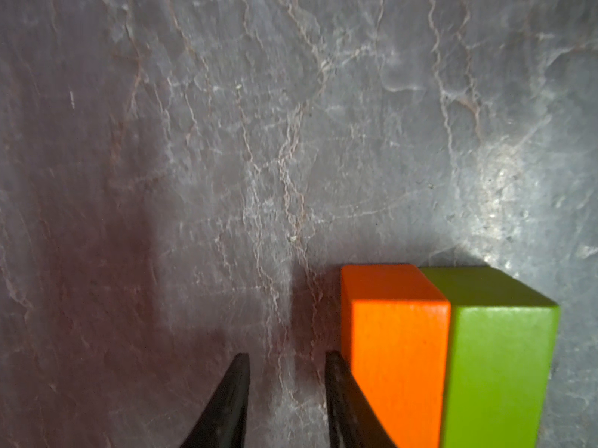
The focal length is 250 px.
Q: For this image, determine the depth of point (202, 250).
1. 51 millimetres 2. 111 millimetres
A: 2
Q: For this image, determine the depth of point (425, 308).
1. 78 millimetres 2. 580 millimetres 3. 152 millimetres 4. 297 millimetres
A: 1
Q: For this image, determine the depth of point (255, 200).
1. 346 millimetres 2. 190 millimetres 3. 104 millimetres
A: 3
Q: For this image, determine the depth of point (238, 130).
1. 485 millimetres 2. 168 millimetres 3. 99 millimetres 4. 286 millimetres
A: 3
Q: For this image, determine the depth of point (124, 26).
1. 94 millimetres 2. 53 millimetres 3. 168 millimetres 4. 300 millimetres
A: 1
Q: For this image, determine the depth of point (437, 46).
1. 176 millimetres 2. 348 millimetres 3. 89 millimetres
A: 3
